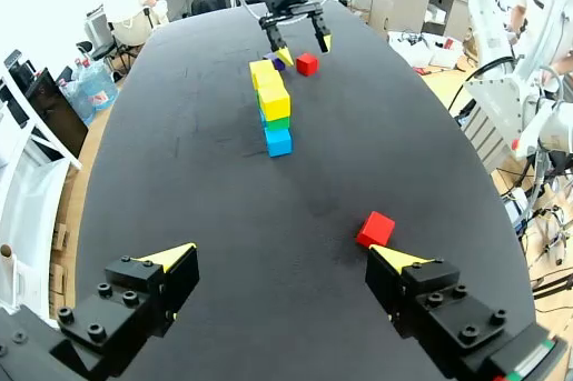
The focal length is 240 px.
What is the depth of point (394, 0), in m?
1.469
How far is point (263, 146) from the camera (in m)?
0.335
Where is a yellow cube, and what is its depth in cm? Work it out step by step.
Location: (274, 97)
Endpoints: (260, 105), (289, 99)
Apparent span = √((289 - 260)² + (105 - 99)²) = 30 px
True span ≈ 3.4 cm
Depth = focal length × true span / apparent span = 240 × 3.4 / 30 = 27.2 cm
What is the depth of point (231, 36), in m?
0.548
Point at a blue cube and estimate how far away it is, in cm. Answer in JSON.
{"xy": [278, 140], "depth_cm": 30.1}
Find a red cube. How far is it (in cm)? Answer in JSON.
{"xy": [377, 229], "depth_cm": 22.9}
